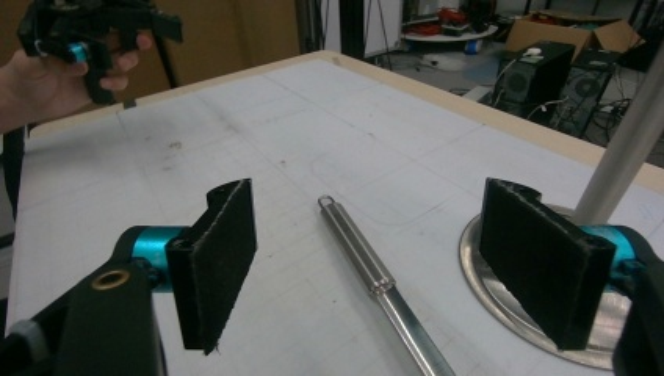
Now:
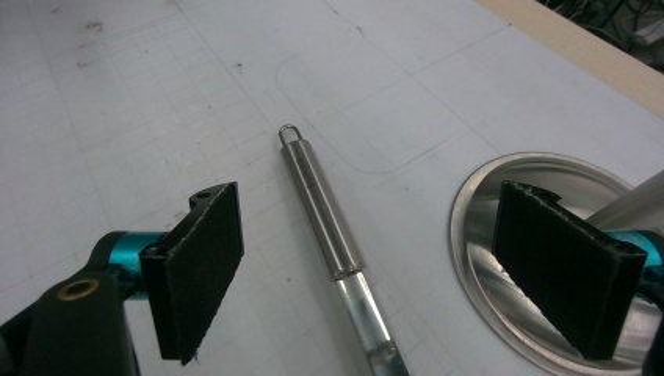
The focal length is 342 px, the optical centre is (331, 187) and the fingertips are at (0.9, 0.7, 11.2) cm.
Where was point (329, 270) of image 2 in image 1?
[366, 286]
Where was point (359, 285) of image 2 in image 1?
[393, 296]
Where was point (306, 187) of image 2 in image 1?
[341, 231]
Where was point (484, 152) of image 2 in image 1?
[479, 206]
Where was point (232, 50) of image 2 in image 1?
[277, 153]
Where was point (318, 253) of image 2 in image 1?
[356, 276]
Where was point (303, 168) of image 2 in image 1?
[338, 220]
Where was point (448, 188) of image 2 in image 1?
[455, 231]
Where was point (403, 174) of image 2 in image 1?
[417, 224]
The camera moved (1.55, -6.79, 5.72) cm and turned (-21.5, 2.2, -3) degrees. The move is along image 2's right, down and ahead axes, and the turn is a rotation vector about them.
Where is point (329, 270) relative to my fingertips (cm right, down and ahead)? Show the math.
In image 1: (366, 286)
Lens distortion: small
Corrected for the turn = (366, 286) rotated by (21.5, -2.2, 3) degrees = (350, 156)
Shift in y = 156 - 270 = -114 px
Pixels from centre = 156 - 187 = -31 px
Depth = (focal length * move down - pixels from centre * move ahead) / shift = (342 * (-6.79) - (-31) * 5.72) / (-114) = (-2322.18 - (-177.32)) / (-114) = -2144.86 / (-114) = 18.8 cm
Right of the camera = (x - centre x) * depth / focal length = (329 - 331) * 18.8 / 342 = -0.1 cm
Down from the camera = (y - centre y) * depth / focal length = (270 - 187) * 18.8 / 342 = 4.6 cm
Offset = (right, down, depth) - fingertips = (-0.1, 4.6, 18.8) - (0.9, 0.7, 11.2) = (-1.0, 3.9, 7.6) cm
Is that point where the fingertips would close? no
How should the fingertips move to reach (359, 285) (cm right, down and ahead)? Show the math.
In image 1: (393, 296)
Lens distortion: small
Corrected for the turn = (393, 296) rotated by (21.5, -2.2, 3) degrees = (375, 167)
Shift in y = 167 - 285 = -118 px
Pixels from centre = 167 - 187 = -20 px
Depth = (focal length * move down - pixels from centre * move ahead) / shift = (342 * (-6.79) - (-20) * 5.72) / (-118) = (-2322.18 - (-114.4)) / (-118) = -2207.78 / (-118) = 18.7 cm
Right of the camera = (x - centre x) * depth / focal length = (359 - 331) * 18.7 / 342 = 1.5 cm
Down from the camera = (y - centre y) * depth / focal length = (285 - 187) * 18.7 / 342 = 5.4 cm
Offset = (right, down, depth) - fingertips = (1.5, 5.4, 18.7) - (0.9, 0.7, 11.2) = (0.6, 4.7, 7.5) cm
Is that point where the fingertips would close? no
